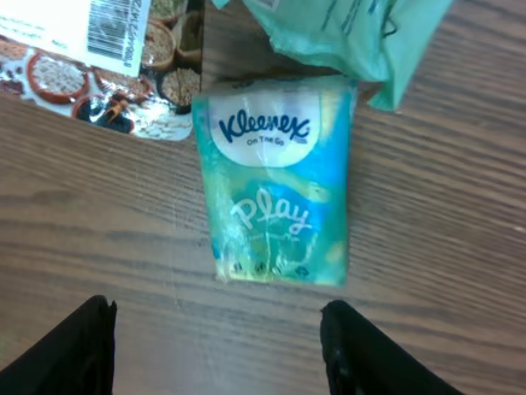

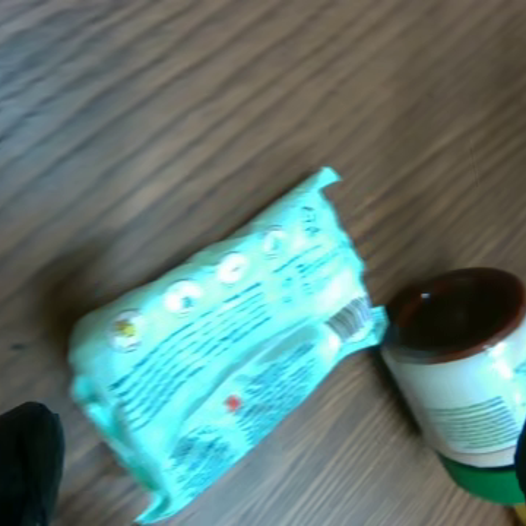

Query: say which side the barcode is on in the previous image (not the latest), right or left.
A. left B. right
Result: A
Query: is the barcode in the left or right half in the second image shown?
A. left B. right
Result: B
